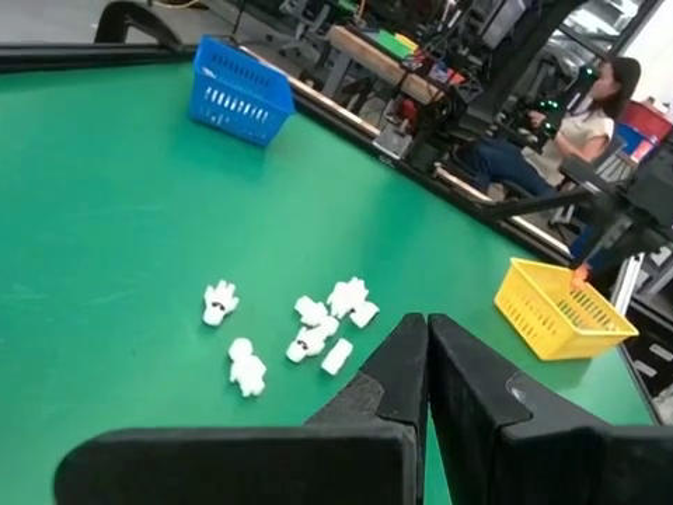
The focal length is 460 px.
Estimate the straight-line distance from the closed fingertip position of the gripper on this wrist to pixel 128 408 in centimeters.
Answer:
18.0

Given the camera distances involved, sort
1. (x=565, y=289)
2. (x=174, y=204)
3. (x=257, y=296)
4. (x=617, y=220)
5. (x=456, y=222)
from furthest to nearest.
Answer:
(x=456, y=222) > (x=565, y=289) > (x=617, y=220) > (x=174, y=204) > (x=257, y=296)

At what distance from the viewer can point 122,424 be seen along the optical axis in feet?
0.73

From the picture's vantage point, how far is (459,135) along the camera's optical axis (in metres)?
0.69

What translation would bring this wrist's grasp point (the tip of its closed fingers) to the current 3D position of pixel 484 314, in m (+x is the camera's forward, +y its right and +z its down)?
(0.378, 0.142, 0.049)

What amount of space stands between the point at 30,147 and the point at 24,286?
0.15 m

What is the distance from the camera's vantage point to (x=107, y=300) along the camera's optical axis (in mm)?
277

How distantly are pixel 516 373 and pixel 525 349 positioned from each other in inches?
17.36

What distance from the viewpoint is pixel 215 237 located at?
37.5 centimetres

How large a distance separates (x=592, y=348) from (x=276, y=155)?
44.5cm

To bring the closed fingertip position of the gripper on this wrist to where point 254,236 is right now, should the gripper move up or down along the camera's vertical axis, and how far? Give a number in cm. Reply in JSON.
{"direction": "up", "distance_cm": 3.4}

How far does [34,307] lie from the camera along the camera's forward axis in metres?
0.25

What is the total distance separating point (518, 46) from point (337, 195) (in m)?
0.33

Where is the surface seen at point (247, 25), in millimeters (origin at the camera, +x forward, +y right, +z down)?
(5271, -992, -2566)

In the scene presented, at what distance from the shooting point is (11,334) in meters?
0.23

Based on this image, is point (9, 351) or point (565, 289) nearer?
point (9, 351)

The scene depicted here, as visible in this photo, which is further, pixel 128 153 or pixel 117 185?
pixel 128 153

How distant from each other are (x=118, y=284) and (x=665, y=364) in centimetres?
95.5

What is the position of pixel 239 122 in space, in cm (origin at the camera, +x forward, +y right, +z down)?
(54.2, -11.1, -15.0)

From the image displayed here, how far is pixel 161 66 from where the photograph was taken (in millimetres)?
632

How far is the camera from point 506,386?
6.6cm

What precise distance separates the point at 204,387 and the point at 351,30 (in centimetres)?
222.0

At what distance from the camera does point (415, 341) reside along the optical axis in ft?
0.28

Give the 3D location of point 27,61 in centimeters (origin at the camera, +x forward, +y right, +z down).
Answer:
(45.4, -28.7, -17.9)

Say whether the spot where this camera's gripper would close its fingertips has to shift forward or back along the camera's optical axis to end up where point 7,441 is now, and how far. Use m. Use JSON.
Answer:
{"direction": "forward", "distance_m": 0.089}

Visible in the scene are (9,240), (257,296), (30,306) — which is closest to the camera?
(30,306)
